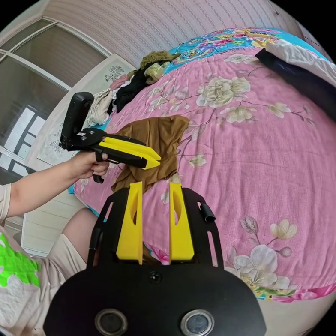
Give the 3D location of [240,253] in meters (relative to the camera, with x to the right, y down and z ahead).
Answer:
(0.126, 0.135, 0.147)

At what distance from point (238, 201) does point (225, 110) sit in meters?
0.247

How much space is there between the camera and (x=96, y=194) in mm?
491

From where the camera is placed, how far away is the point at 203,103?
0.380 m

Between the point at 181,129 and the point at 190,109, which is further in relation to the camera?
the point at 190,109

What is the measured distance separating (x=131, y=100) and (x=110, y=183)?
2.363ft

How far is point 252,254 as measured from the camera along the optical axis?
0.134 metres

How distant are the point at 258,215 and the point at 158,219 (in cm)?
20.6

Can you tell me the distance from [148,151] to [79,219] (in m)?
0.628

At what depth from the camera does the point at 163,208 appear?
10.53 inches

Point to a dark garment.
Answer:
[313,80]

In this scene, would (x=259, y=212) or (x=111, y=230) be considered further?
(x=259, y=212)

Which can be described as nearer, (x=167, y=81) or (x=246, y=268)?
(x=246, y=268)

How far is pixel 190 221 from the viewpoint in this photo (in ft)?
0.246

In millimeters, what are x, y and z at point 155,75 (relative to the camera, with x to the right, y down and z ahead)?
(-66, -644, 703)

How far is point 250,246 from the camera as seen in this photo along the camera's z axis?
0.466 feet

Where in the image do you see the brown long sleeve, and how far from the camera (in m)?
(159,136), 0.387 m

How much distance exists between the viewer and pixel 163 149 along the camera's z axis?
0.355 meters

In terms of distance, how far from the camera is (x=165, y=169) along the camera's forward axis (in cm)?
31.6
